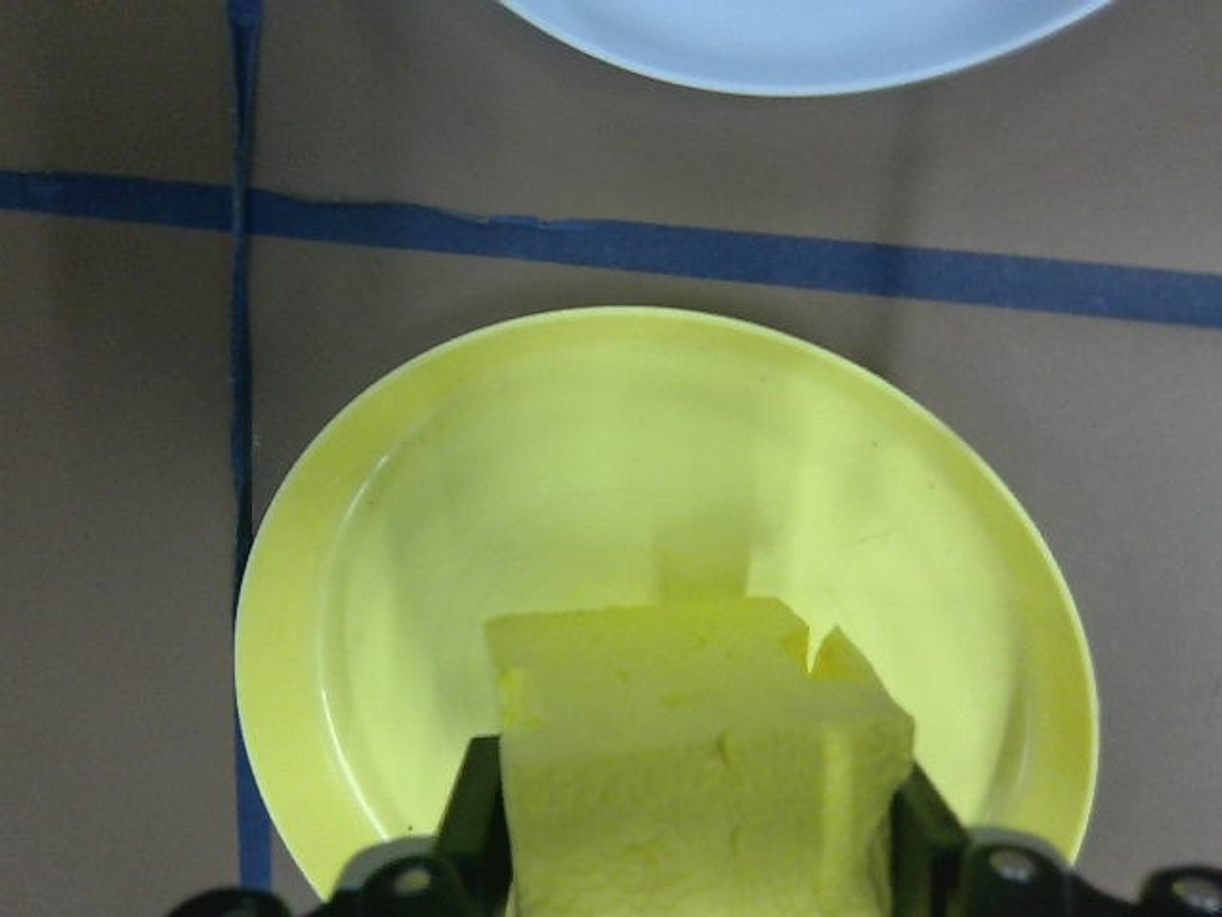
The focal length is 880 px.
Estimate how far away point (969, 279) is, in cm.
18.2
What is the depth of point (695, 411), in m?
0.19
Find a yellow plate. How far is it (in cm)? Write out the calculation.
Pixel: (621, 453)
Opposite edges: (241, 612), (1057, 570)
Apparent size = √((1057 − 241)² + (612 − 570)²) = 817 px
Real size ≈ 18.3 cm
Depth = focal length × real size ÷ apparent size = 880 × 18.3 ÷ 817 = 19.7 cm
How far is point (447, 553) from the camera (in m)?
0.21
